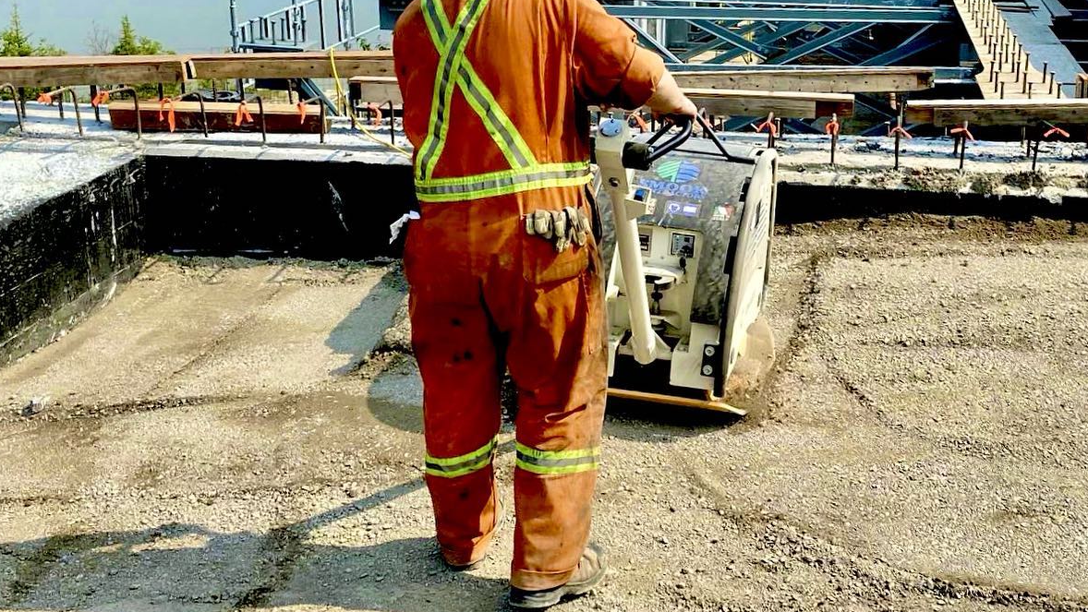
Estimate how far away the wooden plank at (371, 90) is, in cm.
662.5
